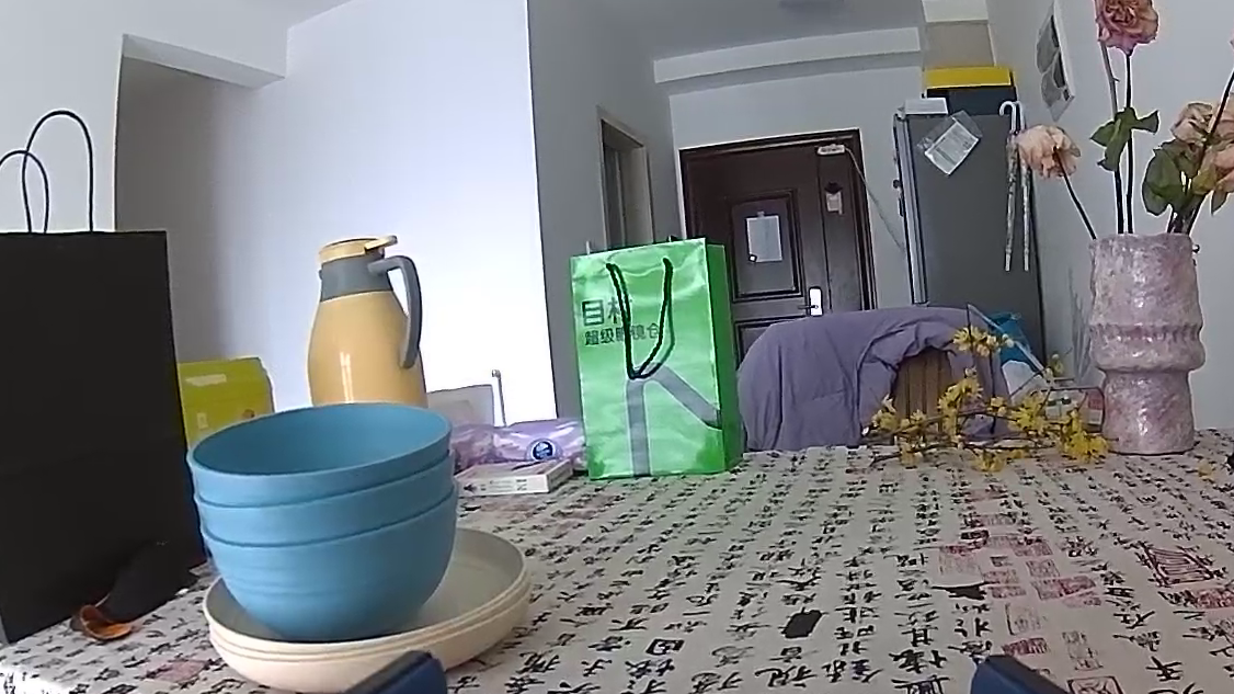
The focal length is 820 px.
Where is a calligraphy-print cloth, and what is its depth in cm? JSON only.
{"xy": [737, 680], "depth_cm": 37.2}
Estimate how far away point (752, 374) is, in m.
1.607
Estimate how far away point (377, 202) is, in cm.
325.1
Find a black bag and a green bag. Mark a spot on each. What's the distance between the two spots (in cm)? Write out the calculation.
Black bag: at (48, 417), depth ≈ 50.8 cm
Green bag: at (651, 308), depth ≈ 93.5 cm
Gap across the image ≈ 50.0 cm
Depth gap = 93.5 − 50.8 = 42.7 cm
Total distance = √(gap across the image² + depth gap²) = √(50.0² + 42.7²) = 65.8 cm
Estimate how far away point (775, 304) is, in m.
5.235
